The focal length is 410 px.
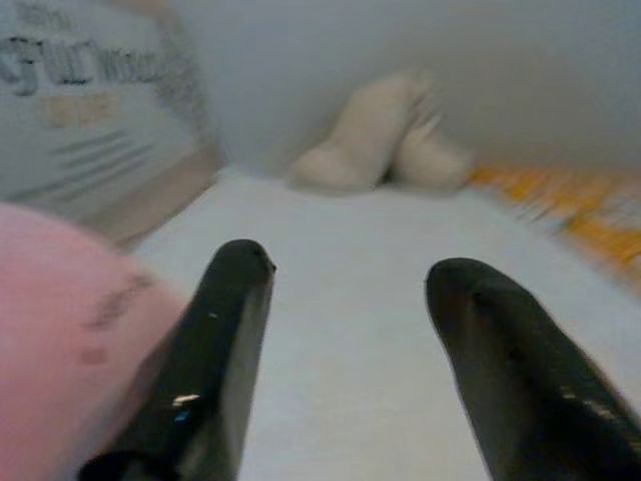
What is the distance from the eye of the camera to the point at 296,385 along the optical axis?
1.232 feet

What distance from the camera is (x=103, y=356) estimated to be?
263 mm

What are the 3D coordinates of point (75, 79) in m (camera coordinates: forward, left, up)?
(0.626, 0.375, 0.242)

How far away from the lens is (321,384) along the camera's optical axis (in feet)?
1.242

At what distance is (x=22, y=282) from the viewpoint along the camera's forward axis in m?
0.252

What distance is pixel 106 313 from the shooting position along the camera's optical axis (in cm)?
28.0

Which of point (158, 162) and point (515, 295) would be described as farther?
point (158, 162)

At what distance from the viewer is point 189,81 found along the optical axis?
109.6cm

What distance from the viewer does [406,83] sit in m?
1.042

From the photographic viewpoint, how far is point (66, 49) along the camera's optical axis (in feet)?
2.024

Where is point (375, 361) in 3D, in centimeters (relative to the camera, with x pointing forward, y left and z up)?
(41.4, -5.6, -12.6)

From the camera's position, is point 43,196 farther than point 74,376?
Yes

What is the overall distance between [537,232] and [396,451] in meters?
0.648

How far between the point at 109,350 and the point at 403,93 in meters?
0.952

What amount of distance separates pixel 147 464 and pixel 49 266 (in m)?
0.262

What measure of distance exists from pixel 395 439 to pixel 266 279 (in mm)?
281

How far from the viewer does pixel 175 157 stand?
0.935 meters

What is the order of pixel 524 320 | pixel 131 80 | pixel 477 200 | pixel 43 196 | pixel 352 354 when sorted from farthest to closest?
pixel 477 200
pixel 131 80
pixel 43 196
pixel 352 354
pixel 524 320

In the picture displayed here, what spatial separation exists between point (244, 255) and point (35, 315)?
212 mm

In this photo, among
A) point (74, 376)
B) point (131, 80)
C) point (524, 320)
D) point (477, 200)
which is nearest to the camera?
point (524, 320)

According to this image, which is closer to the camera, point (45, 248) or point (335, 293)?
point (45, 248)

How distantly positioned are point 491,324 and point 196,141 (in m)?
1.089

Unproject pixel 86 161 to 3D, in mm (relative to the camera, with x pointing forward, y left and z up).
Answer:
(622, 356, 115)
